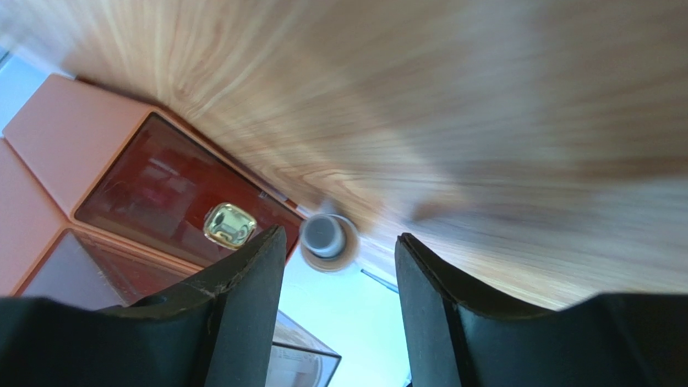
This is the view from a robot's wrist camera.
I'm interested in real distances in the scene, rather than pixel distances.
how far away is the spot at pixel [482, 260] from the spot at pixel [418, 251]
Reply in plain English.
3.3 cm
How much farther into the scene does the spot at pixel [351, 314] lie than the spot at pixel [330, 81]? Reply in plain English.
I'd say 75.0 cm.
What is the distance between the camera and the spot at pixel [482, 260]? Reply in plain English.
It's roughly 13.1 cm from the lens.
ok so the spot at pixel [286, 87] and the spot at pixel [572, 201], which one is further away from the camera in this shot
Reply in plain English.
The spot at pixel [286, 87].
